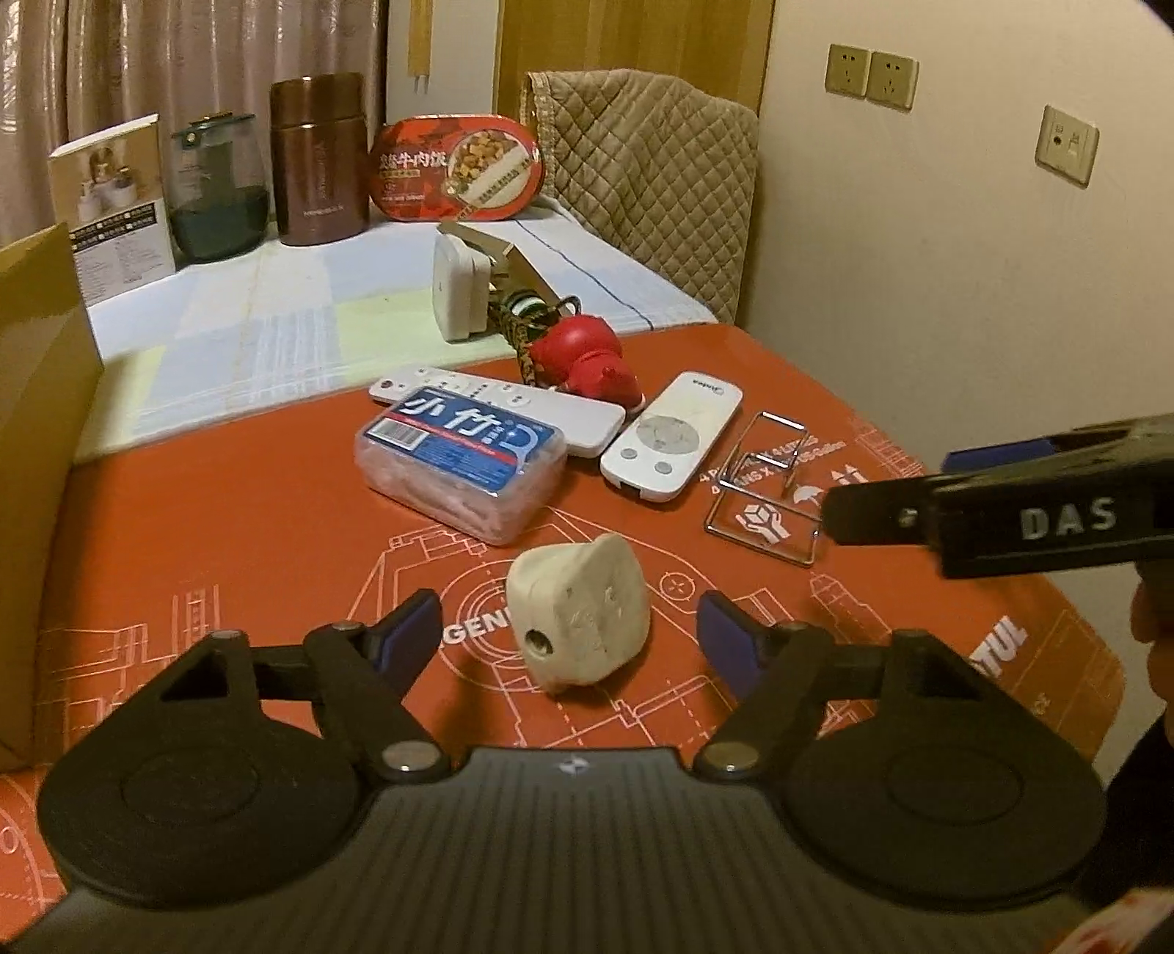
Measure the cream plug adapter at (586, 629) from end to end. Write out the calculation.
Actual span ≈ 4.6 cm
Edges: (560, 543), (602, 680)
Span in pixels = √((602 − 560)² + (680 − 543)²) = 143 px
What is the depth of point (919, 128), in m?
0.569
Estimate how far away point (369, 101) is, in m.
1.130
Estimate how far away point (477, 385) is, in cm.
29.8
